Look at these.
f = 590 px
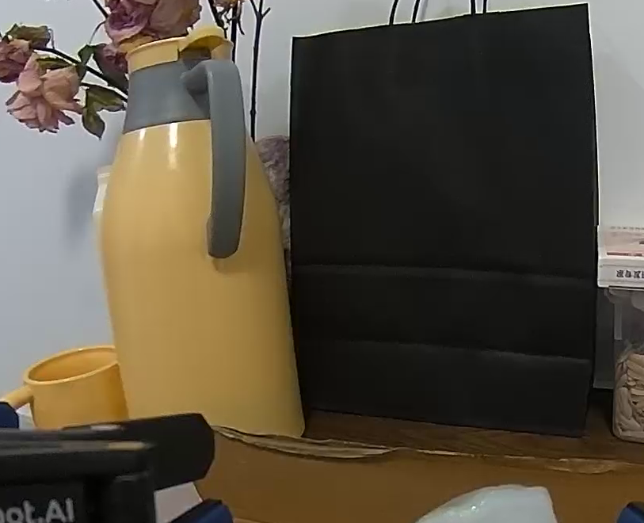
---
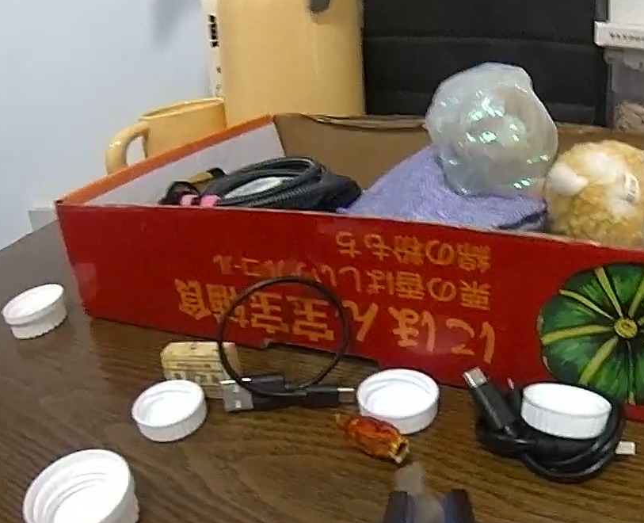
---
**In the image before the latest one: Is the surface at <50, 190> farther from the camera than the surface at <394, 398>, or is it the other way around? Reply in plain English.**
Between the surface at <394, 398> and the surface at <50, 190>, the one that lies farther from the camera is the surface at <50, 190>.

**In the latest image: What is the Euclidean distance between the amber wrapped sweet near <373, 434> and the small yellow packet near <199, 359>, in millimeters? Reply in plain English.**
The real-world distance between the amber wrapped sweet near <373, 434> and the small yellow packet near <199, 359> is approximately 84 millimeters.

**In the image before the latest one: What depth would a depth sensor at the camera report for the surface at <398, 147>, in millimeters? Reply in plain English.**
The z-distance from the camera to the surface at <398, 147> is 459 millimeters.

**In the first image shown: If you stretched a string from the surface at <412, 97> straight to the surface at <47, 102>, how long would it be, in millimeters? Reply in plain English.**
The surface at <412, 97> and the surface at <47, 102> sit about 317 millimeters from each other.

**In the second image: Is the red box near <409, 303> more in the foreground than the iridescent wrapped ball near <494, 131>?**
Yep

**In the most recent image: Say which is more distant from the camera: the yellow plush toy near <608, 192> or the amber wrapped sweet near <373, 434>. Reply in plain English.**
Between the yellow plush toy near <608, 192> and the amber wrapped sweet near <373, 434>, the object deeper in the scene is the yellow plush toy.

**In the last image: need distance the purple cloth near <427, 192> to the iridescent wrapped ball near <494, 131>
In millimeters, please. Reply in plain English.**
The distance from the purple cloth near <427, 192> to the iridescent wrapped ball near <494, 131> is 44 millimeters.

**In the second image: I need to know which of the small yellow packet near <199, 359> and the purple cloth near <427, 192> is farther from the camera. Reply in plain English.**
Depth comparison of the small yellow packet near <199, 359> and the purple cloth near <427, 192>: the farther is the purple cloth.

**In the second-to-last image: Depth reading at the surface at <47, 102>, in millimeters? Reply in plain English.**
The surface at <47, 102> is at a depth of 479 millimeters.

